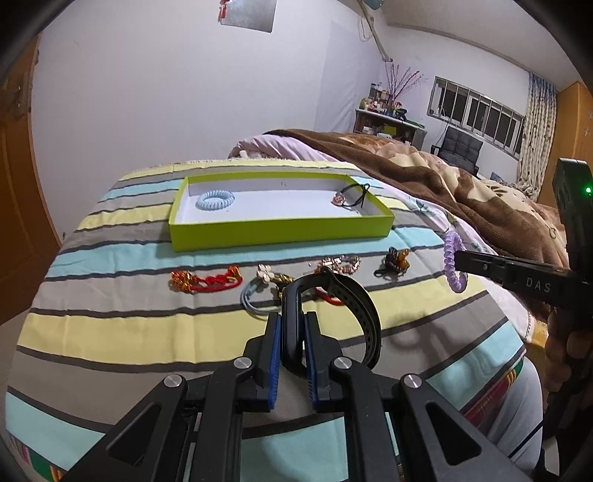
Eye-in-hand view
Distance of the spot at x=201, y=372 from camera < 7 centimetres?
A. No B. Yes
A.
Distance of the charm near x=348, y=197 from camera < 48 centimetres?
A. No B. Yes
B.
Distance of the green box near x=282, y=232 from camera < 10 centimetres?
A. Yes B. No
B.
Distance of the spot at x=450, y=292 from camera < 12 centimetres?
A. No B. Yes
A.
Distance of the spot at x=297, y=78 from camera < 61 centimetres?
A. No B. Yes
A.
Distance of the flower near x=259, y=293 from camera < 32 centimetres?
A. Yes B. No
A.
